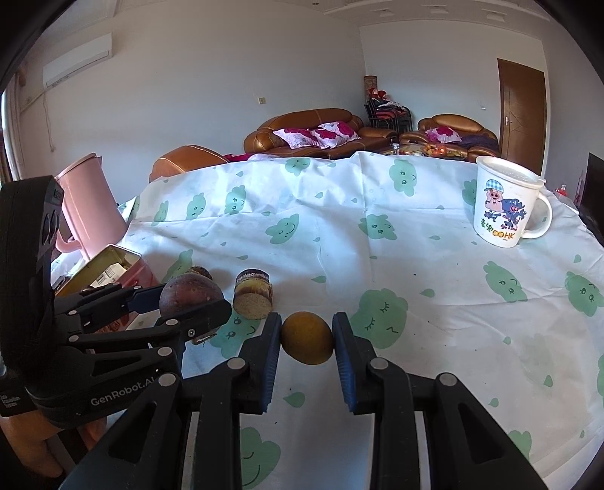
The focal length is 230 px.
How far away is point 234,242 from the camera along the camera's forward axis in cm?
29.8

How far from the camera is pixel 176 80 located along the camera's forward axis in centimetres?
161.1

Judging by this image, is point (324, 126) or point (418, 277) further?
point (324, 126)

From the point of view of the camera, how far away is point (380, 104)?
10.470 ft

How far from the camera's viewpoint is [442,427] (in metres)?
0.046

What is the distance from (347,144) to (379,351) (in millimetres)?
2812

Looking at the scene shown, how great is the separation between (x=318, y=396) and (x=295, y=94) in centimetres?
351.0

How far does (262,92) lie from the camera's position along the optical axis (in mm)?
2352

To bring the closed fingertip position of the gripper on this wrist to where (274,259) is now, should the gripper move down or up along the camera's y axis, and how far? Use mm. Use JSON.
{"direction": "up", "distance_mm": 36}

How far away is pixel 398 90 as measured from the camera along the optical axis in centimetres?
317.3

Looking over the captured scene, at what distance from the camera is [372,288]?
18.9cm

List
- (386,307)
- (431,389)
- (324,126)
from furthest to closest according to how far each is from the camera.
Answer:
1. (324,126)
2. (386,307)
3. (431,389)

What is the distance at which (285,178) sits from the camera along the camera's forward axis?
14.45 inches

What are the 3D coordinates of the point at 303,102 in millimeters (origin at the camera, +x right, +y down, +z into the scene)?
(-17, -2281, 2804)

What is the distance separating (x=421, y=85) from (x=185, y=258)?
14.883 feet

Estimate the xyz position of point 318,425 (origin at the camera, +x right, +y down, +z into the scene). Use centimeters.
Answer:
(0.8, 10.1, 11.5)

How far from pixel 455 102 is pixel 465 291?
168.56 inches

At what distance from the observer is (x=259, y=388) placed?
0.228 ft

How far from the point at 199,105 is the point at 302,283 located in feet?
8.825

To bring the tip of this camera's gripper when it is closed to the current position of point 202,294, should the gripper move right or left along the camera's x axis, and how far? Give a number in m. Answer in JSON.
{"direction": "left", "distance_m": 0.070}

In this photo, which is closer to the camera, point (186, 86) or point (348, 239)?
point (348, 239)

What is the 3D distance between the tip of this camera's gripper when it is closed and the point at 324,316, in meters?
0.058

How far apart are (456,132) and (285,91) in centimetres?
259.0

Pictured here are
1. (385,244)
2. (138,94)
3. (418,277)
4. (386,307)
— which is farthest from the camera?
(138,94)

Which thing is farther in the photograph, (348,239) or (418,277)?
(348,239)

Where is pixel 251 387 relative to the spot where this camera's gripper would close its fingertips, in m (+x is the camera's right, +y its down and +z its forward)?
(-0.019, 0.008, -0.059)

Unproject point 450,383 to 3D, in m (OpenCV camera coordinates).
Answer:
(0.052, 0.044, 0.062)
